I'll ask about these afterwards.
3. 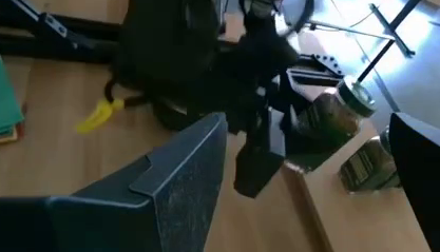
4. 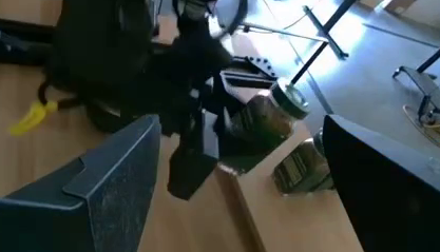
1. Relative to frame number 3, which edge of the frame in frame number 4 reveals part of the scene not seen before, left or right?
right
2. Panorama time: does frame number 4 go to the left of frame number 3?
no
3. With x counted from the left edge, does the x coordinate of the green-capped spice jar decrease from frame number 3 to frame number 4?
yes
